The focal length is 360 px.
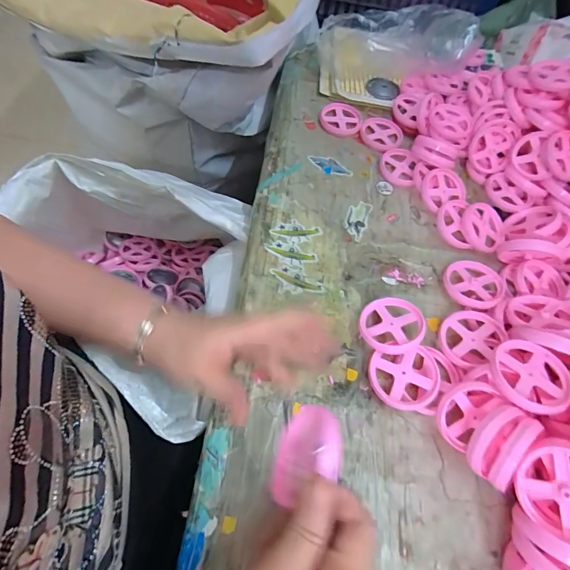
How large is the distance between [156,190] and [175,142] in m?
0.173

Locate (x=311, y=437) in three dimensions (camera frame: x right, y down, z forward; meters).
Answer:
(0.019, 0.106, 0.264)

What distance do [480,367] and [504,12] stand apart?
87.9cm

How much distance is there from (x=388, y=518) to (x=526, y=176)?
0.465m

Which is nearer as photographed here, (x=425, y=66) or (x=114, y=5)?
(x=114, y=5)

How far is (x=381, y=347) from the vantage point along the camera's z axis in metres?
0.353

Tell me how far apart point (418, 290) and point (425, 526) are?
0.222m

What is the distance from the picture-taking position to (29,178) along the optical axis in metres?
0.477

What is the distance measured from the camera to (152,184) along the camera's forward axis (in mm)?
473

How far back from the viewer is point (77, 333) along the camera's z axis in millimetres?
303

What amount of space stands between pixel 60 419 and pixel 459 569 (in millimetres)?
316

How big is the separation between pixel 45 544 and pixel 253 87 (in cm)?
47.8

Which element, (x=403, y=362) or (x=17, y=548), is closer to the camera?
(x=17, y=548)

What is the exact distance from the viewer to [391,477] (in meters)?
0.327

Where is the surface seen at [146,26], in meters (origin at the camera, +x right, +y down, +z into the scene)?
(-0.164, -0.306, 0.401)

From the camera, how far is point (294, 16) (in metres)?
0.338

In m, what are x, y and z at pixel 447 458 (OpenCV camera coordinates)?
(0.147, 0.155, 0.335)

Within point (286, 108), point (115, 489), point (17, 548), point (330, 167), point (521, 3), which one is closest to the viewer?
point (17, 548)

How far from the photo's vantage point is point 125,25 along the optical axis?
0.418 m

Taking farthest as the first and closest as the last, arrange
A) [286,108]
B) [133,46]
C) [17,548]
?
[286,108]
[133,46]
[17,548]

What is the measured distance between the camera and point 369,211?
1.536ft

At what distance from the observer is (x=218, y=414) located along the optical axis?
340 mm

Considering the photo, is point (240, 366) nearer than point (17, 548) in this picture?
No
